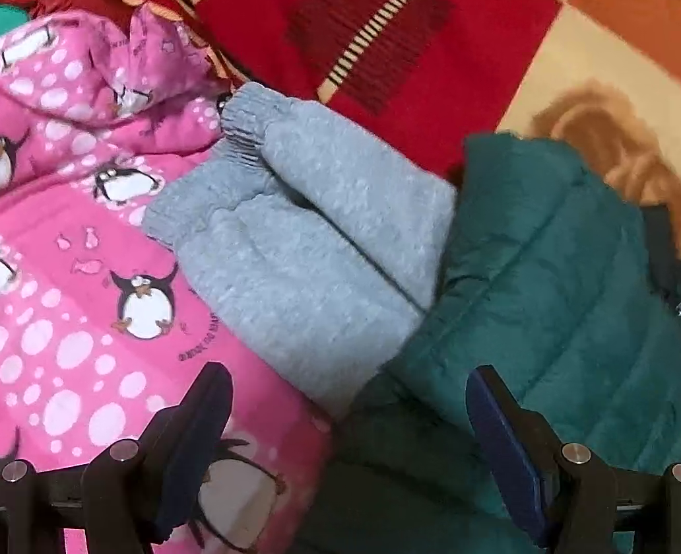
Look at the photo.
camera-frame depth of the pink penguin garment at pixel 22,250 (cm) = 18.9
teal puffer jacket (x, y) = 571,270
